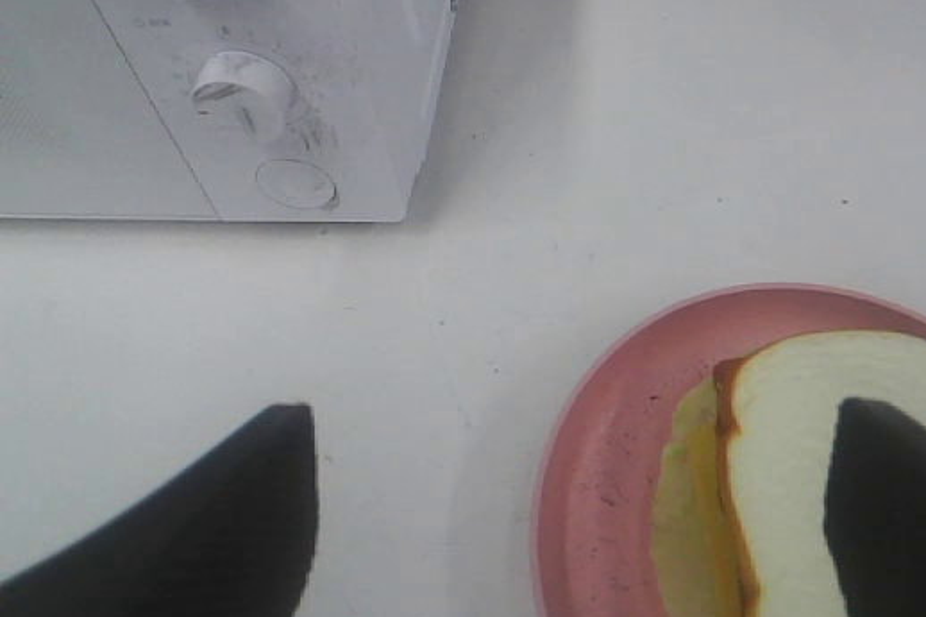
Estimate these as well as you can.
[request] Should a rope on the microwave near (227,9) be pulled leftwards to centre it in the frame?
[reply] no
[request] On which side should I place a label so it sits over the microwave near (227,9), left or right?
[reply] left
